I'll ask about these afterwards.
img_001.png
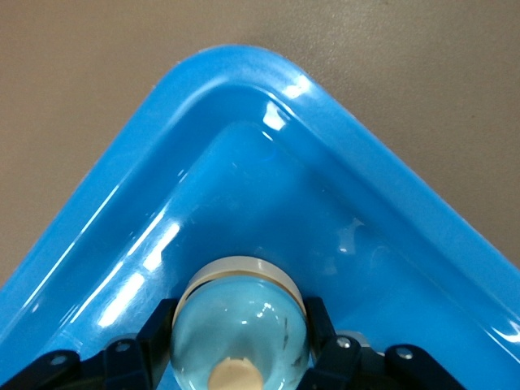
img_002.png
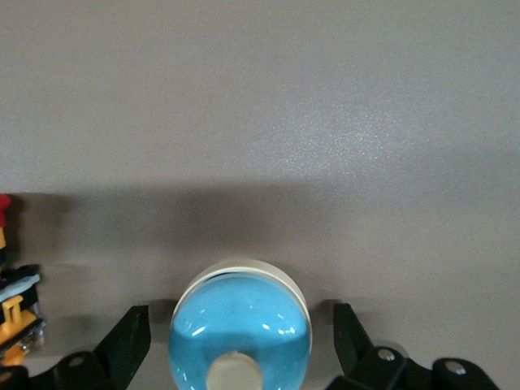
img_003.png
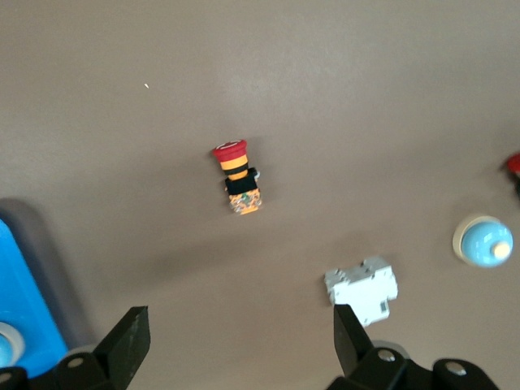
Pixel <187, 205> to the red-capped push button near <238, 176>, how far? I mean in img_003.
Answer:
Somewhere around 2.9 inches.
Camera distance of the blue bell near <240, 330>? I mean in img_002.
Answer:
Roughly 4.6 inches from the viewpoint.
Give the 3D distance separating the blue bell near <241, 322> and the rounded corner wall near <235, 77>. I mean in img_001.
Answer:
The distance is about 3.4 inches.
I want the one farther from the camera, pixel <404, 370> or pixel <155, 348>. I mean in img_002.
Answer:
Farther: pixel <155, 348>
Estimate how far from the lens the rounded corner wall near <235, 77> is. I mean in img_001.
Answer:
About 4.4 inches.
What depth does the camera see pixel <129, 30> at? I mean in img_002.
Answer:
It's 5.5 inches away.
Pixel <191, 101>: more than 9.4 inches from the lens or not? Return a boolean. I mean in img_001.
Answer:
False
